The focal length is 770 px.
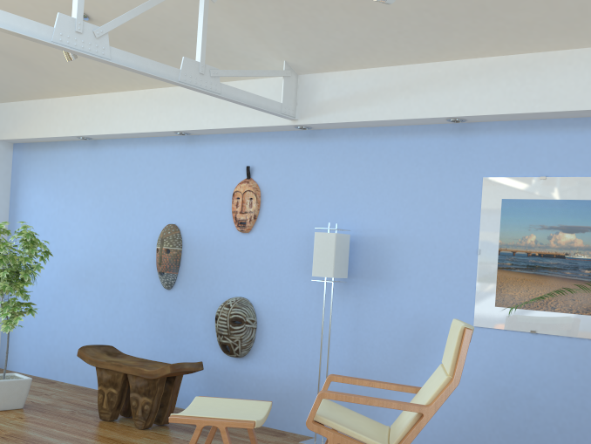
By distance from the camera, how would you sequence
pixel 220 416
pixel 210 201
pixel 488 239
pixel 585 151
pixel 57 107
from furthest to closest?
pixel 57 107 → pixel 210 201 → pixel 488 239 → pixel 585 151 → pixel 220 416

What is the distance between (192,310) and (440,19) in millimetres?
3067

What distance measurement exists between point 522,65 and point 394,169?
3.67 feet

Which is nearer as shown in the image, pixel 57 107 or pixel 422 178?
pixel 422 178

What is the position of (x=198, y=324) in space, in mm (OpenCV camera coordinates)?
(-769, 819, 6184)

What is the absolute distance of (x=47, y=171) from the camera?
747 centimetres

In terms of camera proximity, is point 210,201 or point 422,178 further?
point 210,201

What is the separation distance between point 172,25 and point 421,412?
10.3ft

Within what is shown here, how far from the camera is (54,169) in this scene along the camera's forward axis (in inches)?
292

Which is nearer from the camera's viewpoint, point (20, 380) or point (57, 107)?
point (20, 380)

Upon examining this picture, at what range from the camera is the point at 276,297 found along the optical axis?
573 cm

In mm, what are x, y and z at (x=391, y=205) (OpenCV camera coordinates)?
(651, -112, 5196)

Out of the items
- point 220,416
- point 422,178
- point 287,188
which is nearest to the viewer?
point 220,416

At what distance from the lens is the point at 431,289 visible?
4.97 m

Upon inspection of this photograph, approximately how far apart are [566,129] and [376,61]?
4.27ft

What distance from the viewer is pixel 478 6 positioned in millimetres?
4252

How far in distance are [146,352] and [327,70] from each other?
2.84 m

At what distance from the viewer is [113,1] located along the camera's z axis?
211 inches

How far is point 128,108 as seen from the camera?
6.55m

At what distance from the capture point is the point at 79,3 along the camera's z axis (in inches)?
159

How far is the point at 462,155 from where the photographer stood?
4.91 metres

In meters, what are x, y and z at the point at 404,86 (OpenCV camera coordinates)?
(0.70, -0.87, 4.98)

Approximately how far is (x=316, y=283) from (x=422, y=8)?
2.07m
